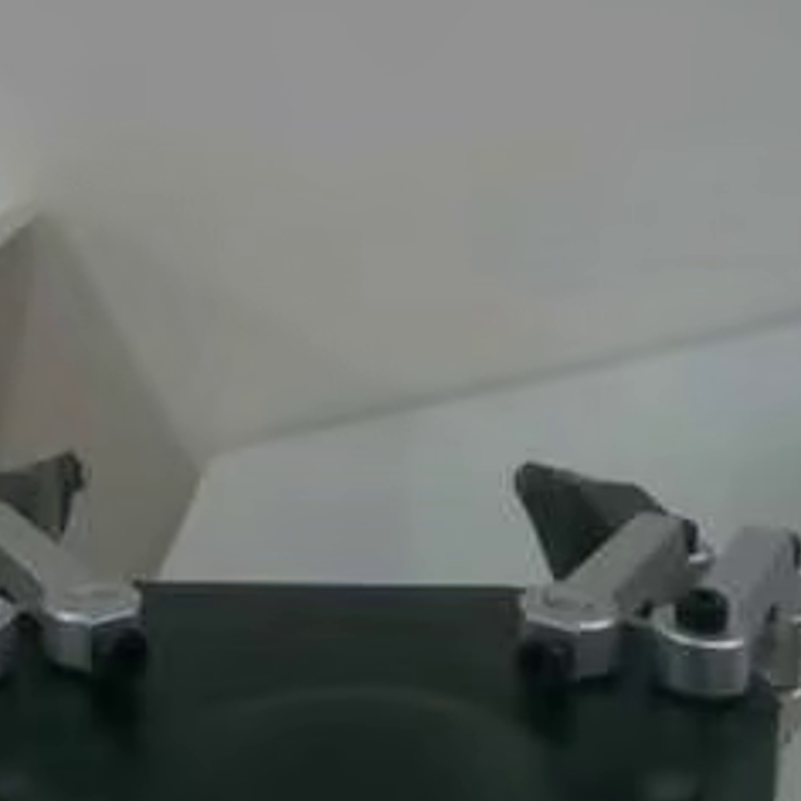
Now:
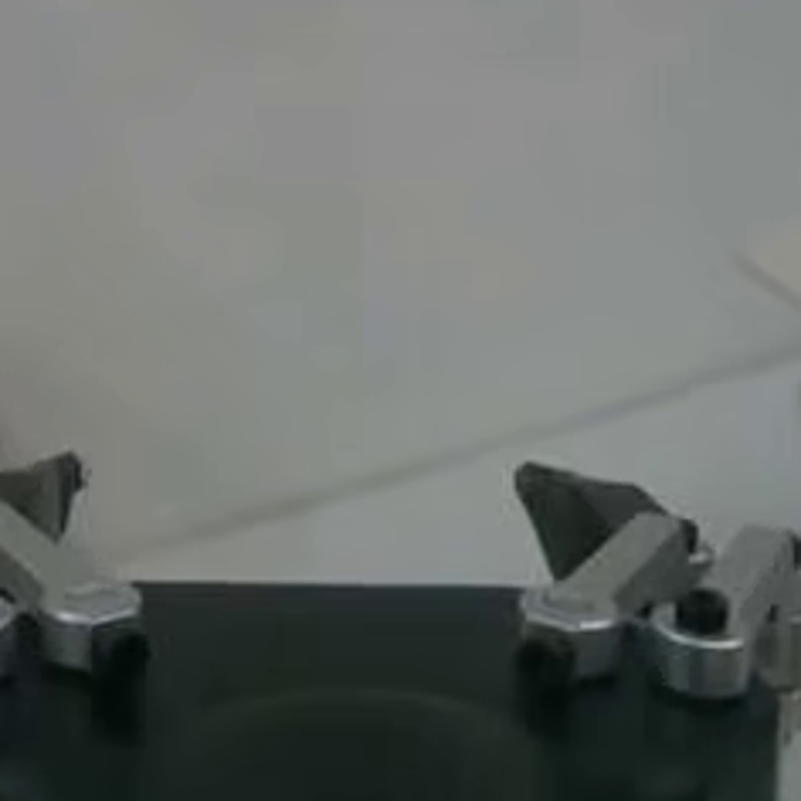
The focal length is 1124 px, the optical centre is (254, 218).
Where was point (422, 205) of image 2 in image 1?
[547, 106]
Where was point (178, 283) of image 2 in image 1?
[292, 175]
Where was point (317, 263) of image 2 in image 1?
[434, 161]
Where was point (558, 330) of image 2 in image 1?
[680, 242]
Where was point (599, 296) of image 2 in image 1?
[726, 209]
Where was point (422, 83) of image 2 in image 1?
out of view
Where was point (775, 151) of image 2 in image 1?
out of view
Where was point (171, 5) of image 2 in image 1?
out of view
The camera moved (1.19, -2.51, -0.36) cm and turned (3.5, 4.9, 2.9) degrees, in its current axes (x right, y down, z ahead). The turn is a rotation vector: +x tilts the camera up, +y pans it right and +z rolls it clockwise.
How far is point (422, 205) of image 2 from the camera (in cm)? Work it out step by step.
Match in image 1: (547, 106)
Lens distortion: small
With the camera's turn undone = (547, 106) rotated by (-3.5, -4.9, -2.9) degrees = (441, 164)
Parallax in y = 164 - 205 = -41 px
Pixels from centre = 164 - 218 = -54 px
Depth = (focal length * move down - pixels from centre * move ahead) / parallax = (1124 * (-2.51) - (-54) * (-0.36)) / (-41) = (-2821.24 - 19.44) / (-41) = -2840.68 / (-41) = 69.3 cm
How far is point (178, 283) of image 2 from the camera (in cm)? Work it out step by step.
Match in image 1: (292, 175)
Lens distortion: small
With the camera's turn undone = (292, 175) rotated by (-3.5, -4.9, -2.9) degrees = (195, 244)
Parallax in y = 244 - 283 = -39 px
Pixels from centre = 244 - 218 = 26 px
Depth = (focal length * move down - pixels from centre * move ahead) / parallax = (1124 * (-2.51) - 26 * (-0.36)) / (-39) = (-2821.24 - (-9.36)) / (-39) = -2811.88 / (-39) = 72.1 cm
